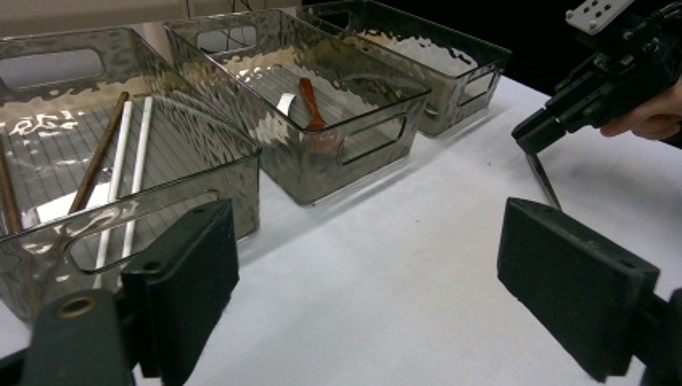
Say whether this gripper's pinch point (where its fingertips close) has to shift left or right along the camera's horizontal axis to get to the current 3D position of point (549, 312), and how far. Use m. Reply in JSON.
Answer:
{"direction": "right", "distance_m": 0.039}

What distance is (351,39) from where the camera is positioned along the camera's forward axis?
43.2 centimetres

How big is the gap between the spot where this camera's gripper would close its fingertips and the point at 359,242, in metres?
0.172

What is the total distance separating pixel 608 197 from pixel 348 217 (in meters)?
0.292

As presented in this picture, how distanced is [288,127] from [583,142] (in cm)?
40.6

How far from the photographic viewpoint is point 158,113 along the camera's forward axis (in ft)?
1.222

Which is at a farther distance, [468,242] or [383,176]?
[383,176]

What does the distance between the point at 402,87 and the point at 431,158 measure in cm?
8.3

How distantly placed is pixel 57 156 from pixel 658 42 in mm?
519

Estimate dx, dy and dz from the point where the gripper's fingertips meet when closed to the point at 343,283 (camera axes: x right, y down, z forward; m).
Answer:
(-0.008, 0.058, 0.138)

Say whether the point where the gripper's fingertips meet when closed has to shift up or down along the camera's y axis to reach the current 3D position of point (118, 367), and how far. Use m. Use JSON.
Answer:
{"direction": "down", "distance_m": 0.016}

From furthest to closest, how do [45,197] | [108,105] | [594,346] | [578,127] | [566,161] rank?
[566,161], [108,105], [578,127], [45,197], [594,346]

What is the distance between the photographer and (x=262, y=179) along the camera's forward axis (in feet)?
1.056

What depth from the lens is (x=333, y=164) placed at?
291 millimetres

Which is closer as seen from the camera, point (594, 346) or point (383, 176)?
point (594, 346)

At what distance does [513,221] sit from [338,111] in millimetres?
355

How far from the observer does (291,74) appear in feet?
1.593

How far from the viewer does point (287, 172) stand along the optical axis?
0.968 feet

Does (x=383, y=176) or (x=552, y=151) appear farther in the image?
(x=552, y=151)

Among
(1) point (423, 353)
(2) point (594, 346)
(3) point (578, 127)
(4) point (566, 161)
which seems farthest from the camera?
(4) point (566, 161)

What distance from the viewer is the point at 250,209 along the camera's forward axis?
0.254 m

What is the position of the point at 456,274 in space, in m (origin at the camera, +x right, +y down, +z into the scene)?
(0.089, 0.063, 0.271)

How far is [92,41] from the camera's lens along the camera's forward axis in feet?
1.128

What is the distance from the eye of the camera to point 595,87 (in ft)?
1.086

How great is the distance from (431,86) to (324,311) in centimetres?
26.6

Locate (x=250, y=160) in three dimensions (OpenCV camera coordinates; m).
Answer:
(-0.058, -0.022, 0.224)

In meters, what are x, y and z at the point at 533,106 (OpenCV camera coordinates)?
(0.286, -0.129, 0.516)
